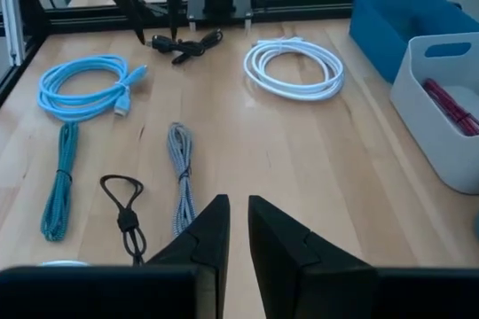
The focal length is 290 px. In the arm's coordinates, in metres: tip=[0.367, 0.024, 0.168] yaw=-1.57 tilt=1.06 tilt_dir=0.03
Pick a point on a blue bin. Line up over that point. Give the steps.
Blue bin: at (387, 30)
Spot straight below the gripper: (239, 314)
Gap right in the image ≈ 0.237 m
Gap up in the image ≈ 0.357 m
Image right, in the arm's axes = (cos(yaw), sin(yaw)) = (cos(-1.57), sin(-1.57)) = (0.001, -1.000)
Image up, in the arm's axes = (-sin(yaw), cos(yaw)) = (1.000, 0.001)
Move = gap right * image right + gap up * image up = 0.237 * (0.001, -1.000) + 0.357 * (1.000, 0.001) = (0.357, -0.237) m
Goal = tip + move = (0.367, 0.024) + (0.357, -0.237) = (0.724, -0.213) m
Distance to move = sqrt(0.357^2 + (-0.237)^2) = 0.429 m
Lined up to begin with (within 0.02 m)? 0.429 >= 0.02, so no
